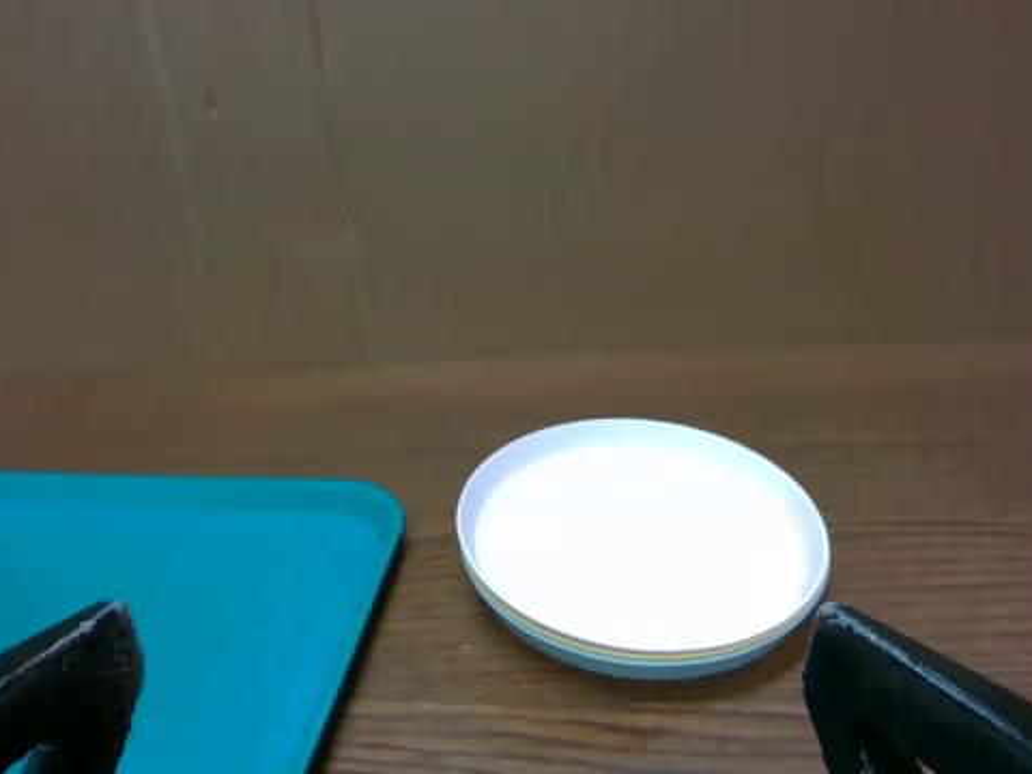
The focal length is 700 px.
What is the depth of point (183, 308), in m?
0.655
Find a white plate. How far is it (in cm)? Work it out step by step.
Pixel: (643, 538)
Edges: (461, 542), (826, 542)
Span in pixels = 826 - 461 = 365 px
Physical span: about 18.1 cm
Distance = focal length * physical span / span in pixels = 700 * 18.1 / 365 = 34.7 cm
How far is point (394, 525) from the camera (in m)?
0.406
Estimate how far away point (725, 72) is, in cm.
52.0
